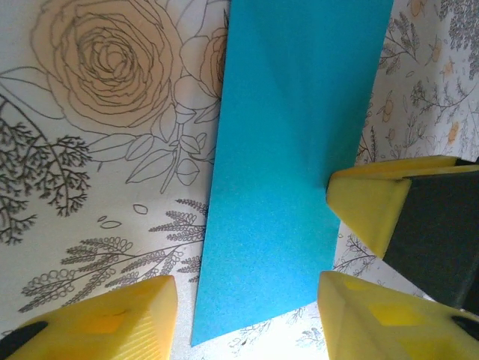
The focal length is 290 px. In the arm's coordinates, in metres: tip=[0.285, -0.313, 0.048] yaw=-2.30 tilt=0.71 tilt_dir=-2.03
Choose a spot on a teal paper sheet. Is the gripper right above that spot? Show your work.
Teal paper sheet: at (303, 56)
Where the gripper would land: (198, 251)
Gap right in the image ≈ 0.055 m
Gap up in the image ≈ 0.075 m
Image right, in the arm's axes = (cos(yaw), sin(yaw)) = (cos(-2.30), sin(-2.30)) = (-0.666, -0.746)
Image up, in the arm's axes = (-sin(yaw), cos(yaw)) = (0.746, -0.666)
Move = gap right * image right + gap up * image up = 0.055 * (-0.666, -0.746) + 0.075 * (0.746, -0.666) = (0.019, -0.091) m
Goal = tip + move = (0.285, -0.313) + (0.019, -0.091) = (0.304, -0.404) m
Distance to move = sqrt(0.019^2 + (-0.091)^2) = 0.093 m
Lined up (within 0.02 m)? 0.093 >= 0.02, so no
